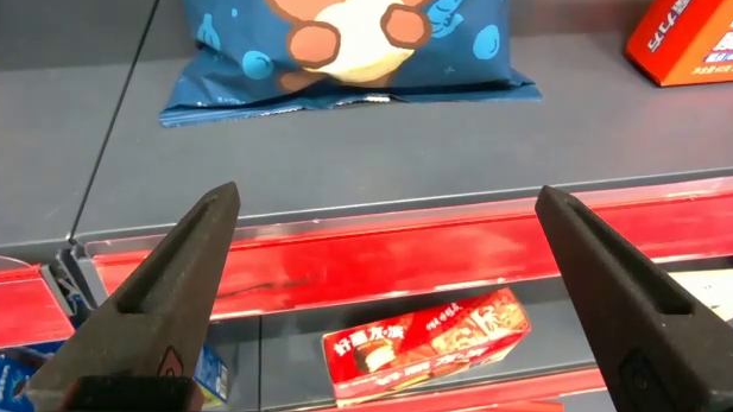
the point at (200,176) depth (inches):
7.4
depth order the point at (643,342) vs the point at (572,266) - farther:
point at (572,266)
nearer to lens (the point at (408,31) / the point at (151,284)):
point at (151,284)
